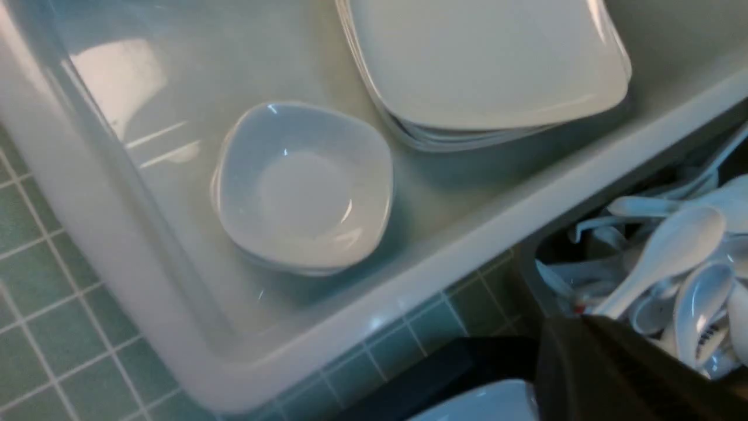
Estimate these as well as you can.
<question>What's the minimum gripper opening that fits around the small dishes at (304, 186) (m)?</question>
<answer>0.131 m.</answer>
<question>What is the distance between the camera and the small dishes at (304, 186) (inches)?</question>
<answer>16.5 in.</answer>
